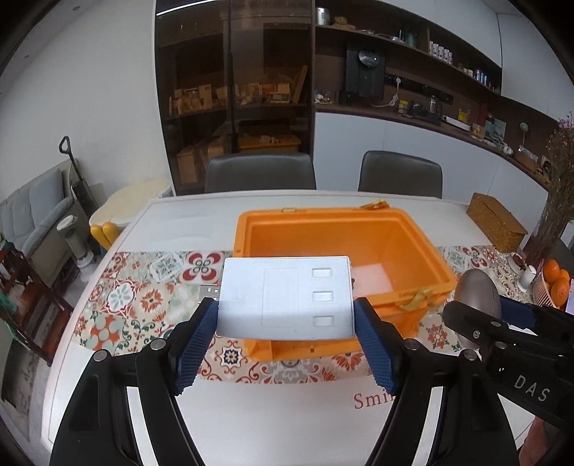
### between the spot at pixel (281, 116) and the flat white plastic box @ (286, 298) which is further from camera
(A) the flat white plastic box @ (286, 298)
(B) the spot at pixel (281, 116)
(B) the spot at pixel (281, 116)

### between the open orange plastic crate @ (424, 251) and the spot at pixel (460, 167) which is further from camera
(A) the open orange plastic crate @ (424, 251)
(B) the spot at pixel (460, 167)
(B) the spot at pixel (460, 167)

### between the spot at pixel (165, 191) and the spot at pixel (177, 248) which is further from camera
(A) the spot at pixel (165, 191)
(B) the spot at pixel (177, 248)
(A) the spot at pixel (165, 191)

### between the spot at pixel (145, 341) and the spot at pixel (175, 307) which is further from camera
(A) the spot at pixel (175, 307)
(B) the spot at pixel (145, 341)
(A) the spot at pixel (175, 307)

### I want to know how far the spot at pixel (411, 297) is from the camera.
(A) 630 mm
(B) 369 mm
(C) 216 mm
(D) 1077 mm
(C) 216 mm

